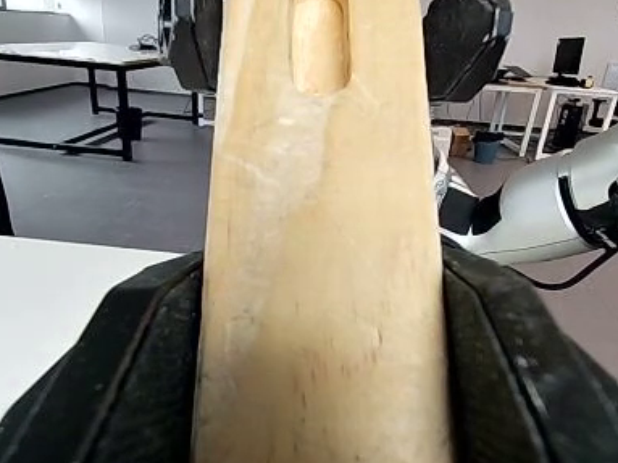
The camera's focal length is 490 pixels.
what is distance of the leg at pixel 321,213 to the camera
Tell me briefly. The leg at pixel 321,213 sits 7.9 cm from the camera.
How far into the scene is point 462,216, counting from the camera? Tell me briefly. Measured from the camera, point 462,216 is 40.5 cm away.
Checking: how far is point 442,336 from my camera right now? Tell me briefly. The image puts point 442,336 at a depth of 7.5 cm.
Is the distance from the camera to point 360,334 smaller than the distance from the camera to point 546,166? yes
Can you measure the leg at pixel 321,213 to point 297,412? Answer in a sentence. A straight line from the leg at pixel 321,213 to point 297,412 would be 3.0 cm long.
